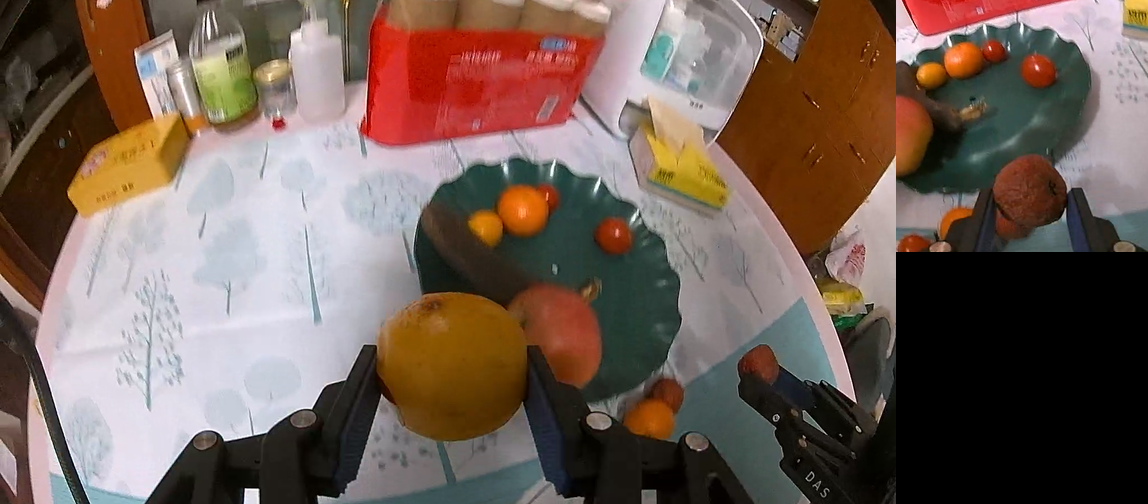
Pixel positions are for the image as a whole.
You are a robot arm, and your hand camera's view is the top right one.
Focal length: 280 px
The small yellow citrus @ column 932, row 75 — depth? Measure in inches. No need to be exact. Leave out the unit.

12

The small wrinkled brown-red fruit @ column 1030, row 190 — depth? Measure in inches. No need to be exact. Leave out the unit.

4

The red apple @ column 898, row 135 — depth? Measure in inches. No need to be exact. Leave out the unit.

8

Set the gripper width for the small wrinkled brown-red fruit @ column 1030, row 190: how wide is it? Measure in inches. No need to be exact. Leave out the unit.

1

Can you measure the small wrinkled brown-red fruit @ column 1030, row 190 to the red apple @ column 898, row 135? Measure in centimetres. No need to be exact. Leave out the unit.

14

